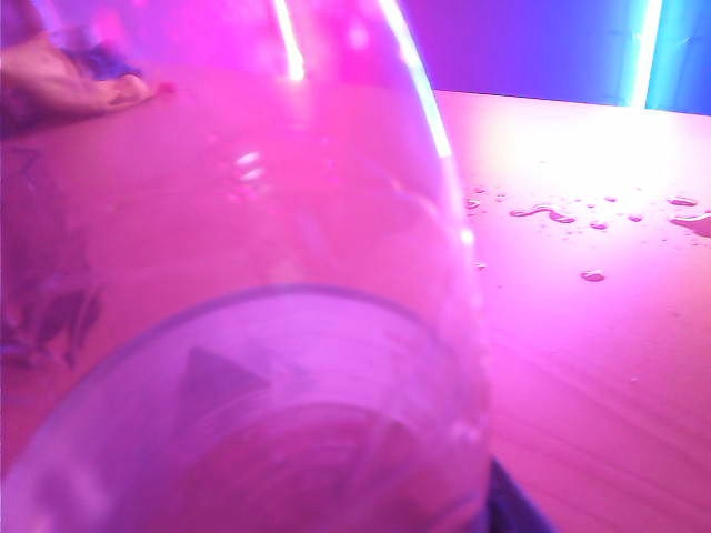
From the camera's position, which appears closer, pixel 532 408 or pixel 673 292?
pixel 532 408

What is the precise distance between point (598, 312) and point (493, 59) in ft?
5.618

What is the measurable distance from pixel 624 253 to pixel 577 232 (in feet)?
0.115

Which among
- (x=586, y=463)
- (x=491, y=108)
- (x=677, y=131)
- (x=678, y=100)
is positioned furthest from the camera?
(x=678, y=100)

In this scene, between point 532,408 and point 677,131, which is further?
point 677,131

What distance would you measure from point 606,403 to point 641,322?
6.0 centimetres

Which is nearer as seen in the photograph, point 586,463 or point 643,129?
point 586,463

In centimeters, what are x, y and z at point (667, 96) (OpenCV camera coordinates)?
(99.0, -54.8, 164.4)

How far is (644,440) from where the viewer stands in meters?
0.203

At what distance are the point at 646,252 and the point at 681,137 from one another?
190mm

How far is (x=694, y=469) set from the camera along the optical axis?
190 mm

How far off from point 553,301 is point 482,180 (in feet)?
0.538

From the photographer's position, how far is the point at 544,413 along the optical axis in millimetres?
219

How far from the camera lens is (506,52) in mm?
1744

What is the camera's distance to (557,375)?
0.774 feet

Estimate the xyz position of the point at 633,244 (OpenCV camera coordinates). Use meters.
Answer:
(0.167, -0.012, 0.313)

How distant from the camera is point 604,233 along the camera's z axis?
1.075 feet

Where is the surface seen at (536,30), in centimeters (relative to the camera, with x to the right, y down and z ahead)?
(57.2, -77.0, 166.7)

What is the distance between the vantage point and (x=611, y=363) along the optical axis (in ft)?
0.778

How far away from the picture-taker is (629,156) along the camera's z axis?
41.6 centimetres

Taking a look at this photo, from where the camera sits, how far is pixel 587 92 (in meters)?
1.721

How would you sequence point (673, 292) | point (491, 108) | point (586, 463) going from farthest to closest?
point (491, 108), point (673, 292), point (586, 463)

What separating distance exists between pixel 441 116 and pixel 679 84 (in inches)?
56.86
